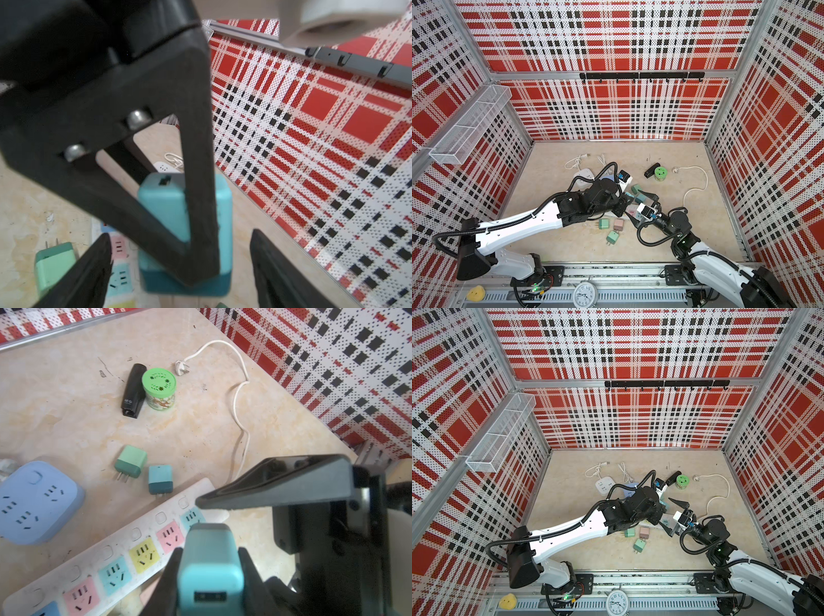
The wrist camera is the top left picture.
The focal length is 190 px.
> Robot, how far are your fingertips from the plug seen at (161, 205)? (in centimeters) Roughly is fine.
roughly 4 centimeters
